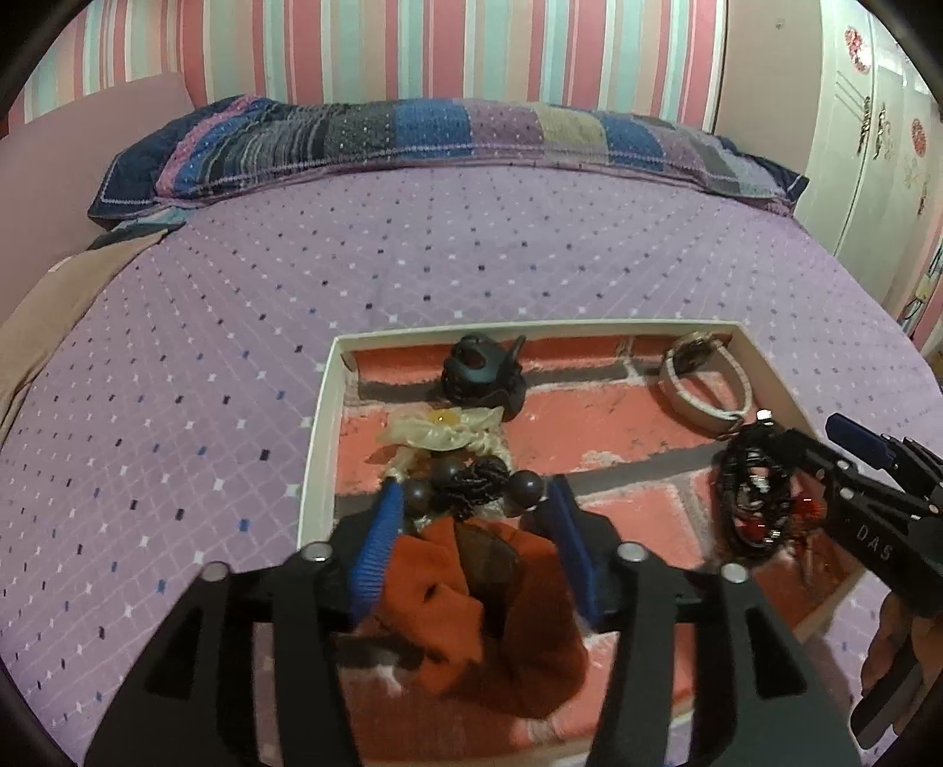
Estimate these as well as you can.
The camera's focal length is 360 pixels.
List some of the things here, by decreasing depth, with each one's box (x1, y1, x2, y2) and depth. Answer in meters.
- beige bangle: [660, 332, 753, 435], 0.230 m
- shallow brick-patterned box: [298, 320, 860, 761], 0.229 m
- black teapot figurine: [441, 333, 526, 421], 0.207 m

